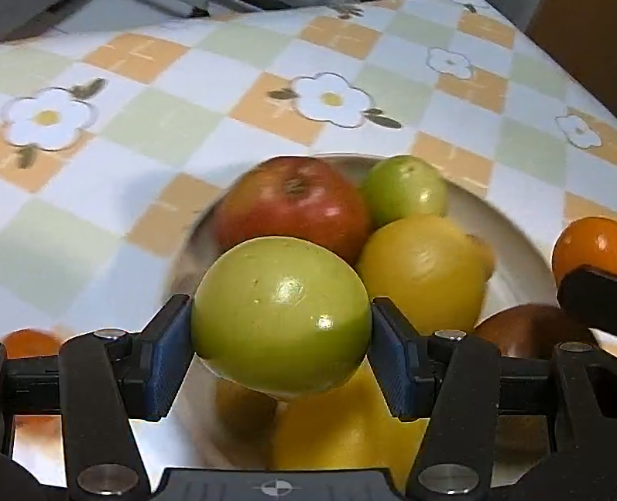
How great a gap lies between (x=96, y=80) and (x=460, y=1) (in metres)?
0.370

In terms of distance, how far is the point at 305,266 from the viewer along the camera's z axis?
139mm

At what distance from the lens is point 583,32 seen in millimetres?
715

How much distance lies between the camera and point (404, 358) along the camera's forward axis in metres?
0.116

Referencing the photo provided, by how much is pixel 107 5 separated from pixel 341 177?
3.848 feet

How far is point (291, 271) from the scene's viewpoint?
0.449 feet

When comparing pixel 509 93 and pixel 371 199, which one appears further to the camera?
pixel 509 93

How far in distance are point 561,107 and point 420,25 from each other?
0.461 ft

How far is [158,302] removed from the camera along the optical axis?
259 millimetres

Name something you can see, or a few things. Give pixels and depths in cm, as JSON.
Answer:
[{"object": "white fruit plate", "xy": [513, 236], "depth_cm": 29.8}, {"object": "lemon", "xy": [425, 272], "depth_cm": 23.0}, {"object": "red apple", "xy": [289, 203], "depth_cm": 23.3}, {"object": "small green fruit", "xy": [404, 186], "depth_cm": 26.9}, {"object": "green apple", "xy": [281, 322], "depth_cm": 13.2}]

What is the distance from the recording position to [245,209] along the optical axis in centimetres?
23.4

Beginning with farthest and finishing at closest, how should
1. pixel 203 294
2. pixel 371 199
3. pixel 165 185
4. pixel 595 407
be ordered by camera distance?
pixel 165 185 → pixel 371 199 → pixel 203 294 → pixel 595 407

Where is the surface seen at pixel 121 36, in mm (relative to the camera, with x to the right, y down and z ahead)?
(-134, -151, 378)

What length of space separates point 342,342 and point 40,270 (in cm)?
17.8

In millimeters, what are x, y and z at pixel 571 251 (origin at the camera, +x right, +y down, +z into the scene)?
(89, 2, 183)

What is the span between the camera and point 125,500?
6.2 cm

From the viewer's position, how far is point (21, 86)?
1.057ft

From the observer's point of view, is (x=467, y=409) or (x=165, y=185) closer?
(x=467, y=409)
